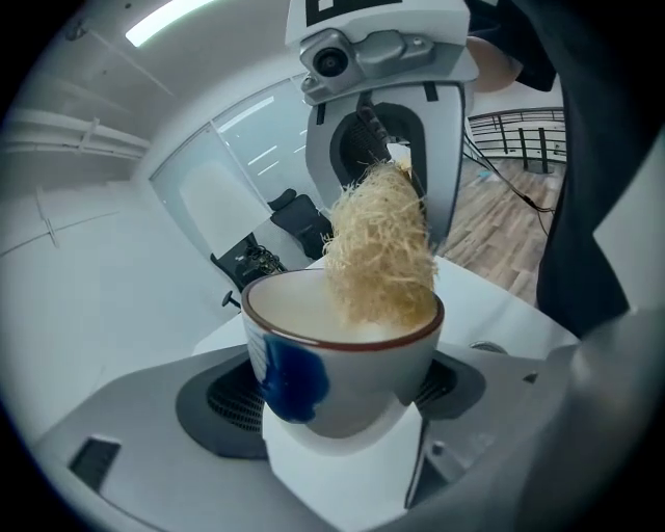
> From where this photo was taken, how far away is point (479, 256)?
111 centimeters
> At what distance from the camera does point (233, 340) appear?
41 centimeters
> depth of point (471, 231)
135 centimeters
